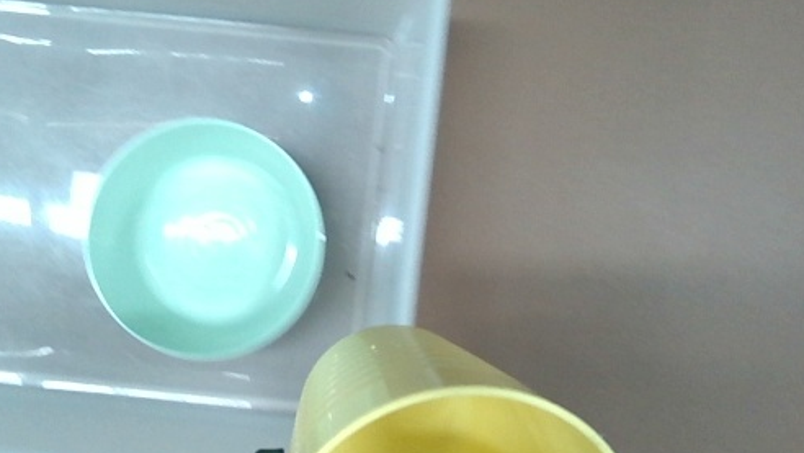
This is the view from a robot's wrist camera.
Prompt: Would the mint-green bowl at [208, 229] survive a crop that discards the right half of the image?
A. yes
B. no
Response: A

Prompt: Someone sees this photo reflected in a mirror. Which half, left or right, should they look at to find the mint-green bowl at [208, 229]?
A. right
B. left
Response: A

